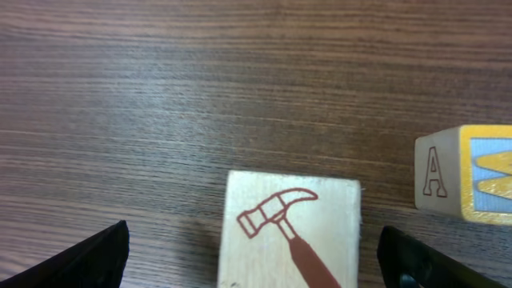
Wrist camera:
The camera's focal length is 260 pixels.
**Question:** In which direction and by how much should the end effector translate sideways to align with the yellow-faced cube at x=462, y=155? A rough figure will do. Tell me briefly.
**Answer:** 66 mm to the right, more or less.

